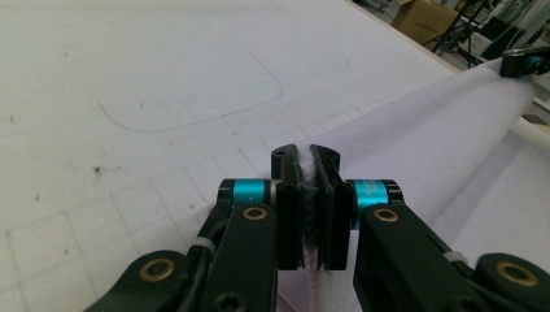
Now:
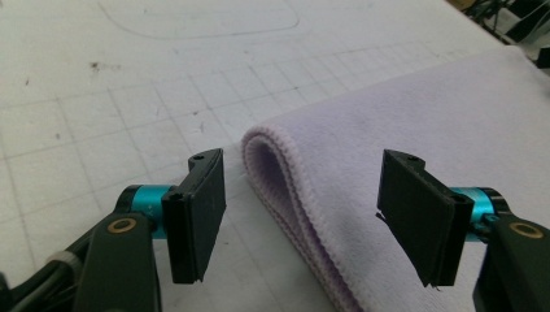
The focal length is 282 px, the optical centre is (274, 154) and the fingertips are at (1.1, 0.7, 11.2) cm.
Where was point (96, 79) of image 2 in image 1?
[99, 185]
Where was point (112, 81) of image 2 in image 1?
[113, 184]
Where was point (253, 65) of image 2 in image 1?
[242, 146]
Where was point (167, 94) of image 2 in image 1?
[165, 190]
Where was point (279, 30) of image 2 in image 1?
[264, 104]
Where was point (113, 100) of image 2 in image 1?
[115, 205]
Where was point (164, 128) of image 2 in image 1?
[163, 227]
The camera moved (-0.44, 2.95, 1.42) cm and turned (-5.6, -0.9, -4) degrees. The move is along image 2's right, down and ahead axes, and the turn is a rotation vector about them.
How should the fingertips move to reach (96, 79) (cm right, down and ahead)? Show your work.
In image 1: (99, 185)
Lens distortion: small
With the camera's turn undone = (99, 185) rotated by (5.6, 0.9, 4) degrees = (105, 145)
Parallax in y = 145 - 79 = 66 px
Pixels from centre = 145 - 154 = -9 px
Depth = (focal length * move down - pixels from centre * move ahead) / parallax = (282 * 2.95 - (-9) * 1.42) / 66 = (831.9 - (-12.78)) / 66 = 844.68 / 66 = 12.8 cm
Right of the camera = (x - centre x) * depth / focal length = (96 - 274) * 12.8 / 282 = -8.1 cm
Down from the camera = (y - centre y) * depth / focal length = (79 - 154) * 12.8 / 282 = -3.4 cm
From the fingertips = (right, down, depth) - fingertips = (-8.1, -3.4, 12.8) - (1.1, 0.7, 11.2) = (-9.2, -4.1, 1.6) cm
Between the fingers? no
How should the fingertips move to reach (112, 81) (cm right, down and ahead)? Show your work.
In image 1: (113, 184)
Lens distortion: small
With the camera's turn undone = (113, 184) rotated by (5.6, 0.9, 4) degrees = (119, 145)
Parallax in y = 145 - 81 = 64 px
Pixels from centre = 145 - 154 = -9 px
Depth = (focal length * move down - pixels from centre * move ahead) / parallax = (282 * 2.95 - (-9) * 1.42) / 64 = (831.9 - (-12.78)) / 64 = 844.68 / 64 = 13.2 cm
Right of the camera = (x - centre x) * depth / focal length = (112 - 274) * 13.2 / 282 = -7.6 cm
Down from the camera = (y - centre y) * depth / focal length = (81 - 154) * 13.2 / 282 = -3.4 cm
From the fingertips = (right, down, depth) - fingertips = (-7.6, -3.4, 13.2) - (1.1, 0.7, 11.2) = (-8.7, -4.1, 2.0) cm
Between the fingers? no
